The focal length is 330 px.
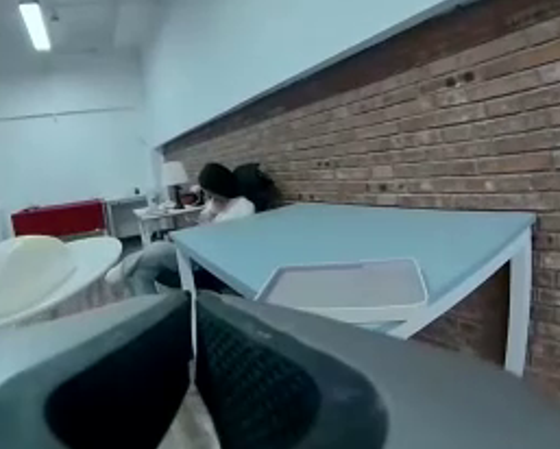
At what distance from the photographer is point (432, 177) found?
1.260 metres

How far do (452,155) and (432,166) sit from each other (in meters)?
0.095

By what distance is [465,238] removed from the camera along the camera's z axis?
92.4 cm

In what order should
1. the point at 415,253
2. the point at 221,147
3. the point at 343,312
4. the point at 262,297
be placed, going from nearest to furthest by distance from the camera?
the point at 343,312 → the point at 262,297 → the point at 415,253 → the point at 221,147

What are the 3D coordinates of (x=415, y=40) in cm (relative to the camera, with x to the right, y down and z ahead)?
(54.7, -65.9, 112.8)

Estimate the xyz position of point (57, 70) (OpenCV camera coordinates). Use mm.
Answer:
(-3122, -2083, 3615)

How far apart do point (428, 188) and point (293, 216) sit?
0.613 metres

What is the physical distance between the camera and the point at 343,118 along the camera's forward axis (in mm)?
1566

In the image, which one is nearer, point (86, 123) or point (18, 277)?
point (18, 277)

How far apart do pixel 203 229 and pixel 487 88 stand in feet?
4.208

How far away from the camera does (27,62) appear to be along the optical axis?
10.971 ft

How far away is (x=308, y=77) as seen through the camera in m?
1.678

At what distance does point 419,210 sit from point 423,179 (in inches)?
4.74

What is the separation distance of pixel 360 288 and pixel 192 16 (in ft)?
8.692

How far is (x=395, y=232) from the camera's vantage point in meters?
1.115

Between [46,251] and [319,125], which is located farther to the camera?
[319,125]

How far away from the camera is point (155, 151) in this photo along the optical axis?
14.748 feet

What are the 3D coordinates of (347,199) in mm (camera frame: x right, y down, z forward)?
(335, -117, 1681)

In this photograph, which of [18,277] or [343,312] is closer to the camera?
[18,277]

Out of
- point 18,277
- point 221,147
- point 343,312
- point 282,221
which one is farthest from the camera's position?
point 221,147

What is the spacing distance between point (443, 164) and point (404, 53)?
17.71 inches

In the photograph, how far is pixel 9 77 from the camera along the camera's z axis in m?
3.253

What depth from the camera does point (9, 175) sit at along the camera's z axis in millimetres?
3509
